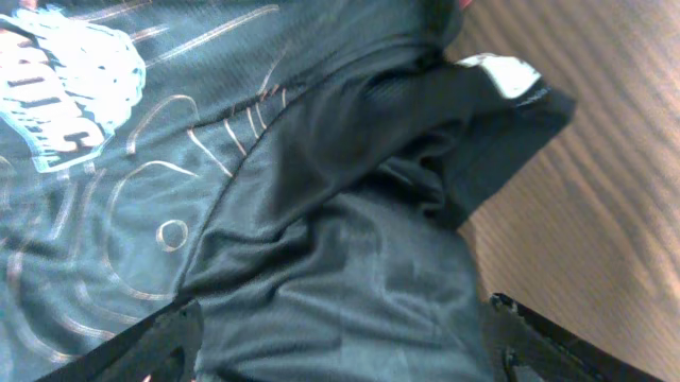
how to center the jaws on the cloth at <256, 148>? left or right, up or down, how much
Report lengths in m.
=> 0.035 metres left, 0.025 metres up
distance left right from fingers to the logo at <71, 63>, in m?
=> 0.109 metres left
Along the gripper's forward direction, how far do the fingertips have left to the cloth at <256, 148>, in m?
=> 0.066 metres
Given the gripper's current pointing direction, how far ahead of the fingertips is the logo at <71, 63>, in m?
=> 0.076 metres
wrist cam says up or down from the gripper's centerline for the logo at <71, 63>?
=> up
